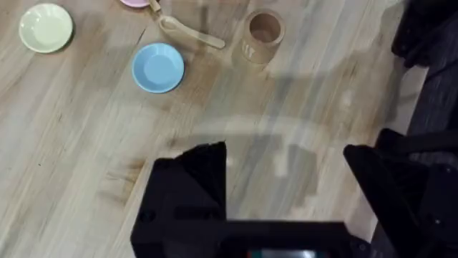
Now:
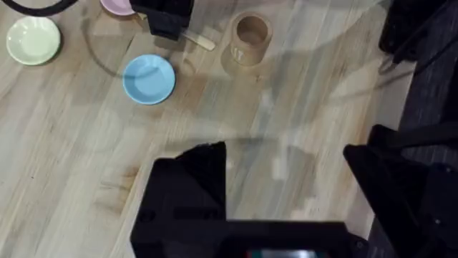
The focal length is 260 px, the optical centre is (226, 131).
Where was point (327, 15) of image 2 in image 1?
[340, 16]
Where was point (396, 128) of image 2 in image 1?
[405, 133]
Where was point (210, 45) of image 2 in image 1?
[220, 44]
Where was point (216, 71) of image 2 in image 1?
[226, 67]
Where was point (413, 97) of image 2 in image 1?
[420, 103]
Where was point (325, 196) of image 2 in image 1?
[329, 198]
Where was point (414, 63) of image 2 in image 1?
[426, 68]
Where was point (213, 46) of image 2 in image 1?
[223, 44]
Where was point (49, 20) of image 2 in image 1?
[62, 8]
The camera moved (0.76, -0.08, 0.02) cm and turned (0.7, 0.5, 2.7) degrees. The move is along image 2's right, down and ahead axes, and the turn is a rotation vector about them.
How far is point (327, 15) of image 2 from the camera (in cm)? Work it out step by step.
In image 1: (340, 16)
Lens distortion: small
With the camera's turn undone = (340, 16) rotated by (-0.7, -0.5, -2.7) degrees = (331, 15)
Shift in x = 331 - 327 = 4 px, too small to triangulate
Estimated depth ~ 43.6 cm
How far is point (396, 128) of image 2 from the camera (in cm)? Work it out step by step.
In image 1: (405, 133)
Lens distortion: small
With the camera's turn undone = (405, 133) rotated by (-0.7, -0.5, -2.7) degrees = (402, 128)
Shift in x = 402 - 396 = 6 px, too small to triangulate
Estimated depth ~ 41.6 cm
